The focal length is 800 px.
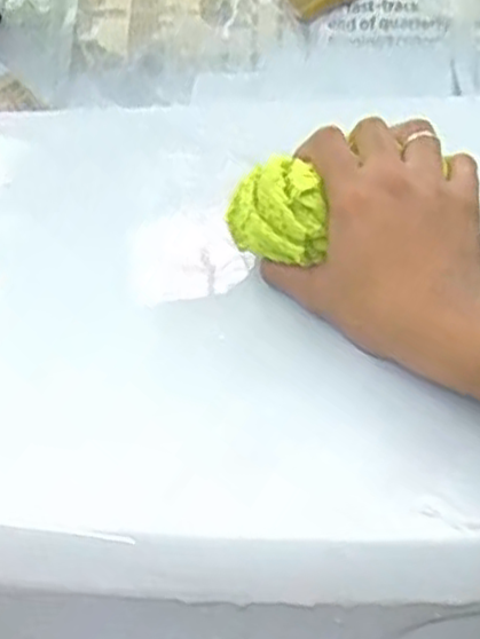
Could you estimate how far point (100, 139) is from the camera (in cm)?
57.0

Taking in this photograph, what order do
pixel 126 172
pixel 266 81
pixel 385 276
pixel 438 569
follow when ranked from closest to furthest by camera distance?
1. pixel 438 569
2. pixel 385 276
3. pixel 126 172
4. pixel 266 81

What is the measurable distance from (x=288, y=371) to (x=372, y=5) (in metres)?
0.340

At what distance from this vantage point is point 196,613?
357mm

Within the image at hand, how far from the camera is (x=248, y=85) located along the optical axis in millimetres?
606

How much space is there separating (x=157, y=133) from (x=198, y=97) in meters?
0.049

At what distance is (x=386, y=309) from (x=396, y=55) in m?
0.297

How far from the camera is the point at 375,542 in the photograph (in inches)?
13.91

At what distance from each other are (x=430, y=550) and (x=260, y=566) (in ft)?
0.244

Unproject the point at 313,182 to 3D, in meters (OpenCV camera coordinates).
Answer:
(0.037, -0.069, 0.419)

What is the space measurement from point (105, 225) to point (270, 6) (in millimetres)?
228

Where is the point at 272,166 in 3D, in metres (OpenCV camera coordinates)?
(0.016, -0.080, 0.434)

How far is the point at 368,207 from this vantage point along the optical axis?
1.342 feet

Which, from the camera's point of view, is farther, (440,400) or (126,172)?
(126,172)

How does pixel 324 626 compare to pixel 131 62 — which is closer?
pixel 324 626

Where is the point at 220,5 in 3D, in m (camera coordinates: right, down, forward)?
(-0.016, -0.237, 0.627)

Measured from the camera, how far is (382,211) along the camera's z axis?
0.405 metres

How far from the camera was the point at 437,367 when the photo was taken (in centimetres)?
39.2

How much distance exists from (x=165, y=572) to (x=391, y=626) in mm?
106

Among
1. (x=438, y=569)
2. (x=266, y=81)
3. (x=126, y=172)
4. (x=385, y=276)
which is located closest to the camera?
(x=438, y=569)

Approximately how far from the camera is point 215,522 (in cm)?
40.2

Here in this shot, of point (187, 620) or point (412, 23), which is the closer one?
point (187, 620)

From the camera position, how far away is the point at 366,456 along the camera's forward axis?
390 mm
